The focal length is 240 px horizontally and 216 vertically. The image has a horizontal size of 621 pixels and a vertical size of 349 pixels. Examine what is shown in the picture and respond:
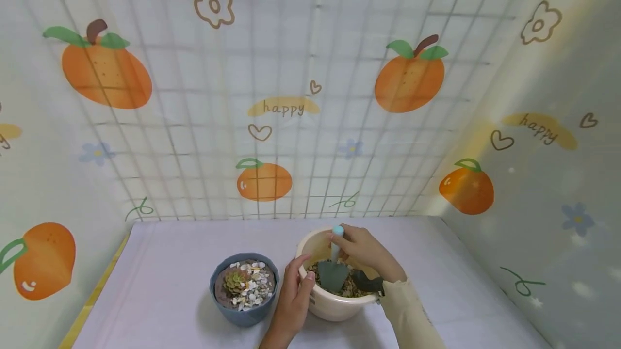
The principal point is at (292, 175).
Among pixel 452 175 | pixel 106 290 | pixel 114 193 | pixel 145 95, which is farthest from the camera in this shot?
pixel 452 175

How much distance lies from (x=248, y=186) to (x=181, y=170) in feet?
0.596

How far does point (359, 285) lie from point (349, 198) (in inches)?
13.97

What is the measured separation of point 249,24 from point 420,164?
0.575m

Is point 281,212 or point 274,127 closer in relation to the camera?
point 274,127

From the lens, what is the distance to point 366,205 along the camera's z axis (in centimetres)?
79.7

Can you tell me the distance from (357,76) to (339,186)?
343 mm

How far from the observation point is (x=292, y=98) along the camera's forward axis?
1.721 ft

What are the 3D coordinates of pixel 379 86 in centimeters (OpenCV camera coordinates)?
(18.6, -21.0, 51.2)

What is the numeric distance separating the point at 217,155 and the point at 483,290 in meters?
0.782

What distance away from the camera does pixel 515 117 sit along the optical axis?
559 millimetres

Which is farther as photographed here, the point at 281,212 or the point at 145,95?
the point at 281,212

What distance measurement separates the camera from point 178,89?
0.495 meters

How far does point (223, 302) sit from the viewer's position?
469 mm

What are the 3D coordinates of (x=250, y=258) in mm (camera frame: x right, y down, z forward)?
(-93, 208, 539)

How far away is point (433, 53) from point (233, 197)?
622 mm

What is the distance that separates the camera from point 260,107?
1.733 feet

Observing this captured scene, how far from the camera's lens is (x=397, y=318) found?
39.4 centimetres

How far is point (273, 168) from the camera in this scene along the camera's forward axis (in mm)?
651

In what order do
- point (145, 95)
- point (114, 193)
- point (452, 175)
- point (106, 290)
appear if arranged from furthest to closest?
1. point (452, 175)
2. point (114, 193)
3. point (106, 290)
4. point (145, 95)

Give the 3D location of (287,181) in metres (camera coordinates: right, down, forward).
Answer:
(-0.013, 0.021, 0.694)

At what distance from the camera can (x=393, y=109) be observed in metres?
0.551
